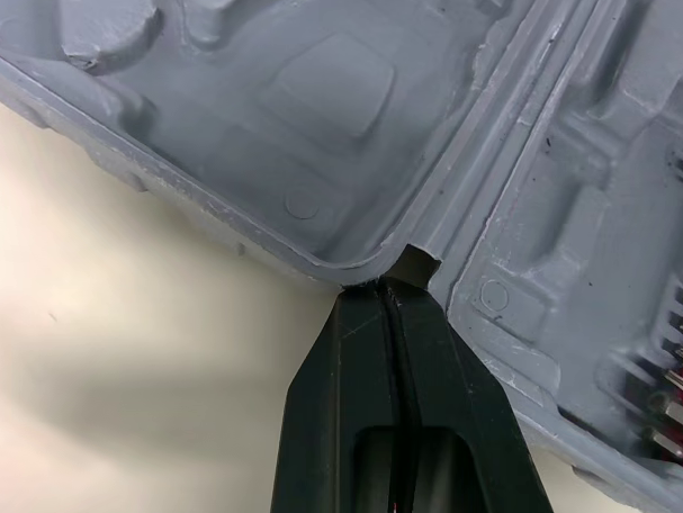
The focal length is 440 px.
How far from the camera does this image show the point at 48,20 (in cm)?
9.2

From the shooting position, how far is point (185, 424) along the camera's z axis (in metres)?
0.090

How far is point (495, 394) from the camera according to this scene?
61mm

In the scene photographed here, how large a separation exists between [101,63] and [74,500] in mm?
90

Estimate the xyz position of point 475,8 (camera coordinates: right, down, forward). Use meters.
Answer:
(0.040, -0.074, 0.131)

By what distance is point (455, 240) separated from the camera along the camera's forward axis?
0.305 feet

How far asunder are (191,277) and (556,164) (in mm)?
99

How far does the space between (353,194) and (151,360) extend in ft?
0.193

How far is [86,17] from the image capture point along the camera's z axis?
9.5 centimetres

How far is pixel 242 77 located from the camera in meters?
0.111

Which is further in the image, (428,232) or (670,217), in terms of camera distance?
(670,217)

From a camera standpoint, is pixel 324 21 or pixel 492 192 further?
pixel 324 21

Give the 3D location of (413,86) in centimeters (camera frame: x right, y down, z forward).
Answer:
(2.0, -4.7, 12.1)

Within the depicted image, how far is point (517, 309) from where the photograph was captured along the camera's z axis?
101mm

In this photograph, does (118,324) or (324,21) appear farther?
(324,21)

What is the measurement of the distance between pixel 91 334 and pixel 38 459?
25 mm

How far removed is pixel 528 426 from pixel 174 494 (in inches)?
2.82

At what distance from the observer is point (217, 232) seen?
89 mm

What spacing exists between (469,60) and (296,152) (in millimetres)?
57

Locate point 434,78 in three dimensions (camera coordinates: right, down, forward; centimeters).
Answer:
(2.6, -5.0, 12.3)

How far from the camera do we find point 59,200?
9.5cm

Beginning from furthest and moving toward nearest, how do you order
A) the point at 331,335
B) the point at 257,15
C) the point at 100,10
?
the point at 257,15, the point at 100,10, the point at 331,335

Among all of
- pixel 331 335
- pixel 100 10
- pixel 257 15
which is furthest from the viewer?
pixel 257 15
